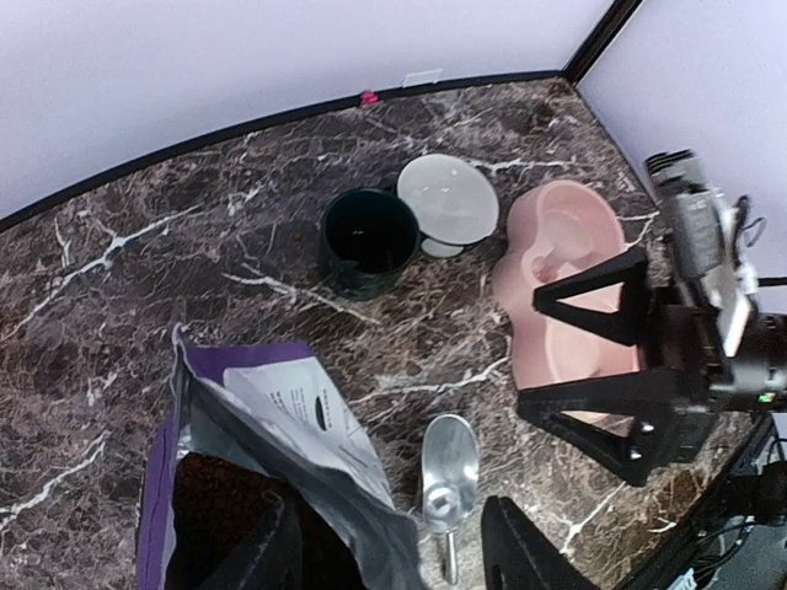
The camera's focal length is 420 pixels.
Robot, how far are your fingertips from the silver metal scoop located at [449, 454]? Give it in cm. 27.9 cm
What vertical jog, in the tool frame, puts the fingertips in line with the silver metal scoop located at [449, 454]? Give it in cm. 18.3 cm down
